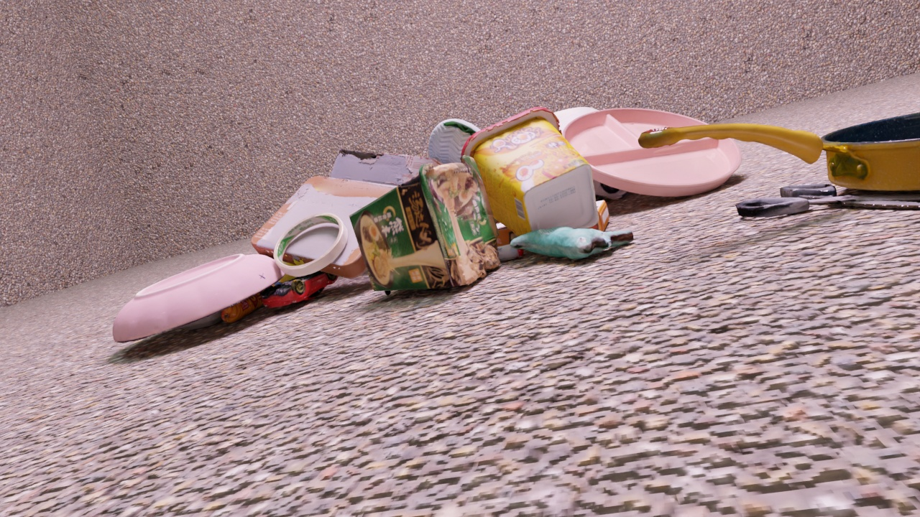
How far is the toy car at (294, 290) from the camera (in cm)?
75.8
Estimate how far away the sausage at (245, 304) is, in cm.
79.4
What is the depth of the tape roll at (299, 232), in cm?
73.3
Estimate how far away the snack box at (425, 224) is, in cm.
63.7
